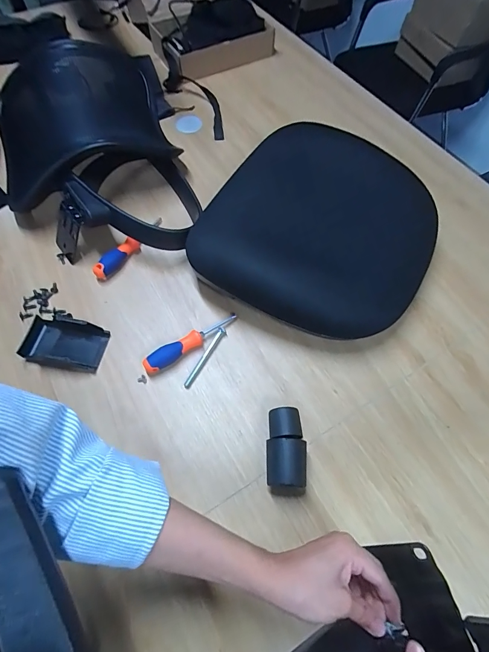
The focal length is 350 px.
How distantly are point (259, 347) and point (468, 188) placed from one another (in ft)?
2.08

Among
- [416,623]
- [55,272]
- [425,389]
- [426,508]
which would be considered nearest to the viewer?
[416,623]

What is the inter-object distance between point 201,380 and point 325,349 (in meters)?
0.22

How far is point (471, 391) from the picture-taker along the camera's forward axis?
0.60 meters

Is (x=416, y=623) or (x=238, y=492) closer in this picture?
(x=416, y=623)

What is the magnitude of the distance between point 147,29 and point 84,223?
0.90m

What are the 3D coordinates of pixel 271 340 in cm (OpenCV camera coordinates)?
(5.0, 2.6, 64.0)

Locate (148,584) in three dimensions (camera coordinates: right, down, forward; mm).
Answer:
(-127, 341, 462)

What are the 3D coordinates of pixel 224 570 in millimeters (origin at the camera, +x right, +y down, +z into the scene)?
(-18, 221, 317)

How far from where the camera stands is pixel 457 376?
1.989ft

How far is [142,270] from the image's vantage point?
71.0 centimetres

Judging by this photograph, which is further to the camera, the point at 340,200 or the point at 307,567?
the point at 340,200

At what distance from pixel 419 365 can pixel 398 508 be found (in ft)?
0.77

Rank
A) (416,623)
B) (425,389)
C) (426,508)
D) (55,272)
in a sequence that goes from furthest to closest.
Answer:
(55,272), (425,389), (426,508), (416,623)

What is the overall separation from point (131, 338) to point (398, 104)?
59.55 inches

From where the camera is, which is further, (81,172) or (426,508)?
(81,172)

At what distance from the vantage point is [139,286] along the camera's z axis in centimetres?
69.4

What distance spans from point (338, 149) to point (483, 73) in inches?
56.10

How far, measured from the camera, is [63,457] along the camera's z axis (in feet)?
1.00

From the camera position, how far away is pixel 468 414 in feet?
1.89

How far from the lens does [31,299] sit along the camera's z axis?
0.67m

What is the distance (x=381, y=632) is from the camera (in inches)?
12.85

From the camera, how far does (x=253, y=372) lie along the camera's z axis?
60.8cm
